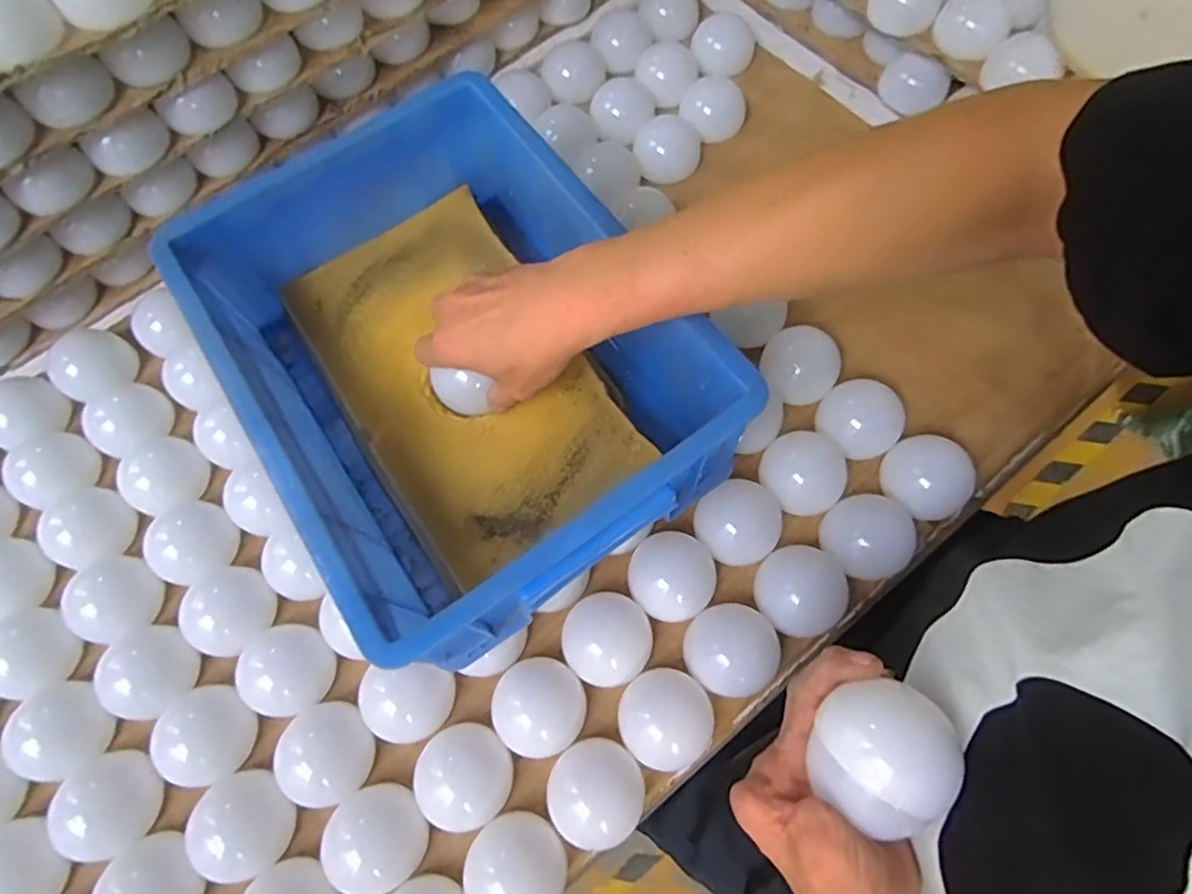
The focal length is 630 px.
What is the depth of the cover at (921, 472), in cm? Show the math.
Endpoints: (879, 477), (976, 477)
True size ~ 7.6 cm
Size in pixels = 976 - 879 = 97 px
Depth = focal length * true size / size in pixels = 630 * 7.6 / 97 = 49.4 cm
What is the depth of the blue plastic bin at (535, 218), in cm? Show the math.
Endpoints: (285, 164), (528, 624)
True size ~ 36.8 cm
Size in pixels = sqrt((528 - 285)**2 + (624 - 164)**2) = 520 px
Depth = focal length * true size / size in pixels = 630 * 36.8 / 520 = 44.6 cm
